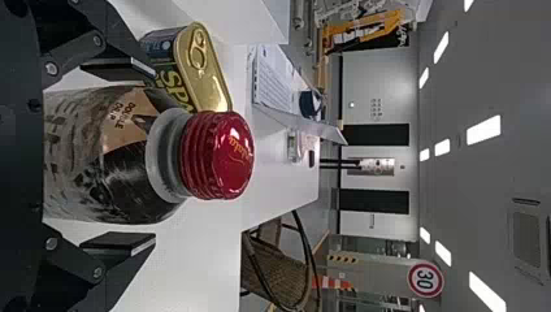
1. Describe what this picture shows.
A sideways view from a gripper camera shows a bottle with a red cap and a Spam-style can on a white table, with a keyboard, a wicker chair and a round 30 sign in the room beyond.
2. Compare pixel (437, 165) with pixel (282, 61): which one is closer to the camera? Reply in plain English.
Pixel (282, 61) is nearer the lens.
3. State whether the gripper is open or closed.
The gripper is open, with its black fingers spread apart on either side of the bottle.
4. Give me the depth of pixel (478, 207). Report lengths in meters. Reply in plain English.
About 4.03 metres.
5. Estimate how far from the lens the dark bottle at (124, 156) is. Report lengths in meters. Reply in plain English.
Maybe 0.11 metres.
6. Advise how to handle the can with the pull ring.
Grip the can by its sides and keep clear of the pull ring on its lid so it isn't opened by accident.
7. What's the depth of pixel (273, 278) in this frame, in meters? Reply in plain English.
Close to 1.24 metres.
